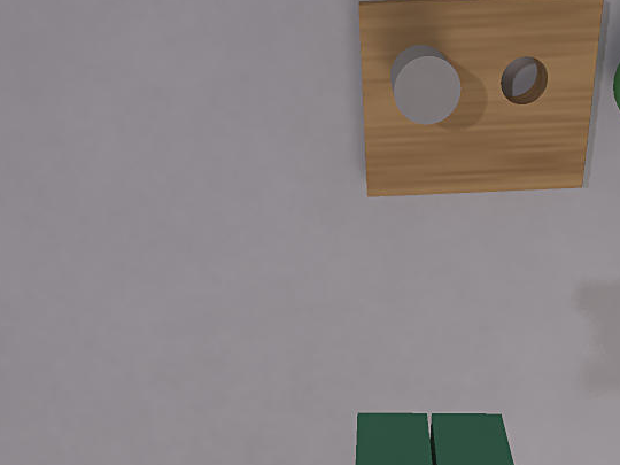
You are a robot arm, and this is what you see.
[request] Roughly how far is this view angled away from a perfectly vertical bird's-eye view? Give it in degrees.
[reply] 24
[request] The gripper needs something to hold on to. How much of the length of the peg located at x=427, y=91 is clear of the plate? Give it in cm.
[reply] 3.5
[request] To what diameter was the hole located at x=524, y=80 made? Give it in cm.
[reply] 2.1
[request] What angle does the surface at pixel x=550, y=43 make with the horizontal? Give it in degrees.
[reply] 0
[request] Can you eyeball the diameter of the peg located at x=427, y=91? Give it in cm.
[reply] 2.7
